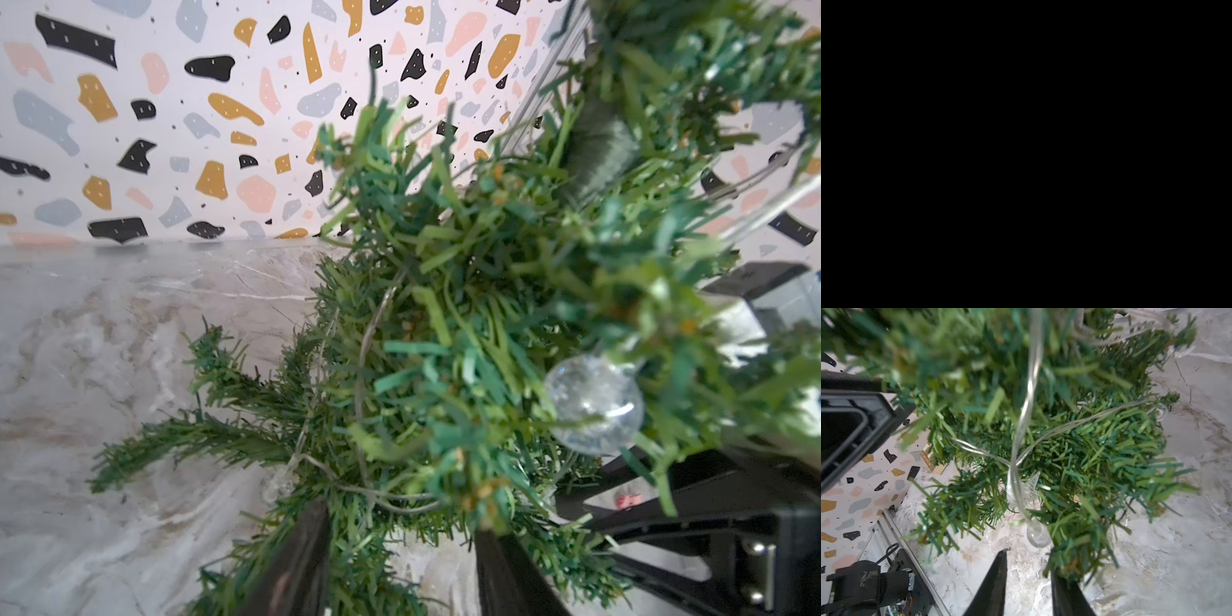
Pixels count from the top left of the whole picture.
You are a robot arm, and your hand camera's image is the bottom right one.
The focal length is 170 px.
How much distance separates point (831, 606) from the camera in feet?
0.987

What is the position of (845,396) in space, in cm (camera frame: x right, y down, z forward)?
(-9.7, -3.3, 9.4)

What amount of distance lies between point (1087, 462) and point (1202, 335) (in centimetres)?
40.2

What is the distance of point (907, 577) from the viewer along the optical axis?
1.388 ft

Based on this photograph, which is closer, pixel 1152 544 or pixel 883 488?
pixel 1152 544

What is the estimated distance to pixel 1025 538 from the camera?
0.332m

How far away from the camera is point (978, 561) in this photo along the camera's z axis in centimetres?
36.7

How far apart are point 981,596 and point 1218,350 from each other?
0.455 meters

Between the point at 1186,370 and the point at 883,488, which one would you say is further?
the point at 883,488

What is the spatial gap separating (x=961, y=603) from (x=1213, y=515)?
444mm

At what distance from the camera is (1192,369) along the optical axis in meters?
0.289

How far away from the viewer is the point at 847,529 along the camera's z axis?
0.573 metres

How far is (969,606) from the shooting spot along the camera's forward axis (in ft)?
0.202

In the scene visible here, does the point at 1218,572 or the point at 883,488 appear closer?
the point at 1218,572

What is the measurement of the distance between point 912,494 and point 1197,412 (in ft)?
2.413

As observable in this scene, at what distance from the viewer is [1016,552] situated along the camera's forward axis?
1.087ft

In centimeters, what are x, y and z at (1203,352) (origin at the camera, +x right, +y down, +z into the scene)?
(30.3, -17.5, 29.1)

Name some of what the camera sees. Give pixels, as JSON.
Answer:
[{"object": "pale string light", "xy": [1026, 401]}, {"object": "clear bulb", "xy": [1038, 534]}]
